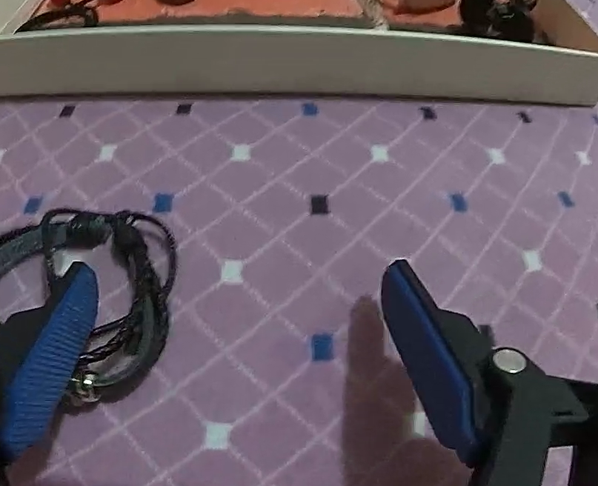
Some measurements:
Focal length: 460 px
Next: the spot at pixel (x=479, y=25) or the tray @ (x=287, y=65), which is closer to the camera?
The tray @ (x=287, y=65).
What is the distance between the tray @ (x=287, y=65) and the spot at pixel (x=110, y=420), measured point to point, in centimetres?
14.6cm.
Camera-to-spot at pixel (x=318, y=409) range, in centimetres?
12.2cm.
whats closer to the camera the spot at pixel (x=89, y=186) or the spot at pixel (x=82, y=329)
The spot at pixel (x=82, y=329).
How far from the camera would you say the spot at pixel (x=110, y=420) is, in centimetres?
11.4cm.
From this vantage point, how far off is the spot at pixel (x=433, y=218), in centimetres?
15.9cm.
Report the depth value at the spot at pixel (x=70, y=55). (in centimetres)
16.0cm.
